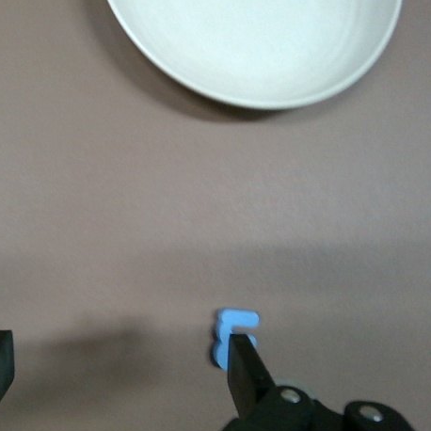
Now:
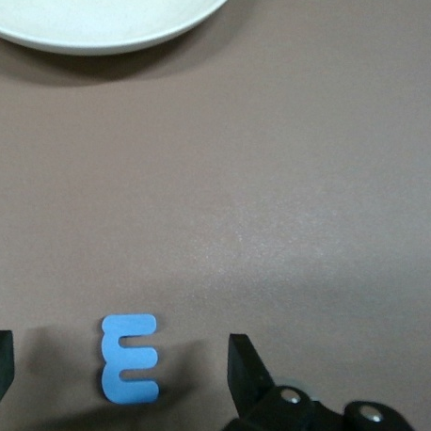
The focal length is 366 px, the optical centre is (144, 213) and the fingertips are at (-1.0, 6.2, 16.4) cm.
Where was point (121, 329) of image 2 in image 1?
[234, 320]
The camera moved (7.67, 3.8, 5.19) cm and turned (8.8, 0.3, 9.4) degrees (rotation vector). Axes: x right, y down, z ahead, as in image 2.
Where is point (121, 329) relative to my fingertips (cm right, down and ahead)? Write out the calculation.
Match in image 1: (234, 320)
Lens distortion: small
With the camera's turn undone = (234, 320) rotated by (-8.8, -0.3, -9.4) degrees = (259, 367)
Shift in x = 259 - 121 = 138 px
Pixels from centre = 259 - 144 = 115 px
Depth = (focal length * move right - pixels from centre * move ahead) / shift = (366 * 7.67 - 115 * 5.19) / 138 = (2807.22 - 596.85) / 138 = 2210.37 / 138 = 16.0 cm
Right of the camera = (x - centre x) * depth / focal length = (121 - 144) * 16.0 / 366 = -1.0 cm
Down from the camera = (y - centre y) * depth / focal length = (329 - 213) * 16.0 / 366 = 5.1 cm
Offset = (right, down, depth) - fingertips = (-1.0, 5.1, 16.0) - (-1.0, 6.2, 16.4) = (0.0, -1.1, -0.4) cm
Between the fingers? maybe
